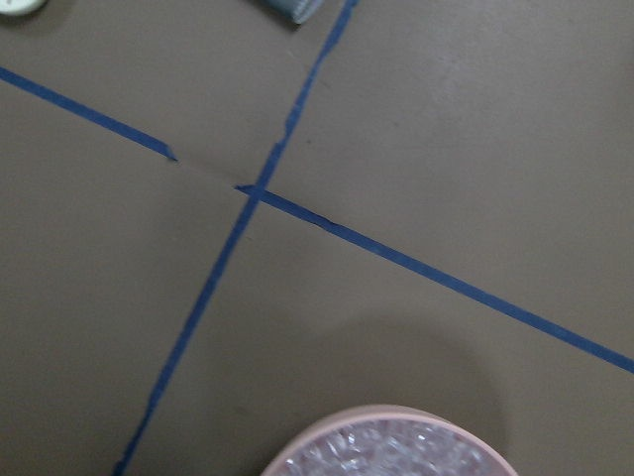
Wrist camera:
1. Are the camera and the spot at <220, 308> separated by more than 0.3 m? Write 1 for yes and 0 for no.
1
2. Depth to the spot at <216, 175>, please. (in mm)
About 389 mm.
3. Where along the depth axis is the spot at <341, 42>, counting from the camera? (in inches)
About 15.3 in.
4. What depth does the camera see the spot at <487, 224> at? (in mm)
About 392 mm.
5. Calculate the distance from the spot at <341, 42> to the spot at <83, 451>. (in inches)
About 16.1 in.
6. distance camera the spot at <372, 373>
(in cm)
About 38.8 cm.
